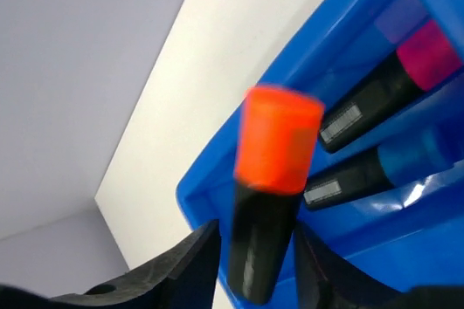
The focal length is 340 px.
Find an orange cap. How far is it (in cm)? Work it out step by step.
Location: (281, 118)
Edge pixels: (262, 190), (287, 90)
Size in pixels = sqrt((287 - 262)^2 + (190 - 90)^2) = 103 px
Real size: about 3.4 cm
Depth = focal length * real size / size in pixels = 340 * 3.4 / 103 = 11.2 cm
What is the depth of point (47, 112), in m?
0.350
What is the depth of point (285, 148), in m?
0.111
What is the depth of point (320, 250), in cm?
10.7
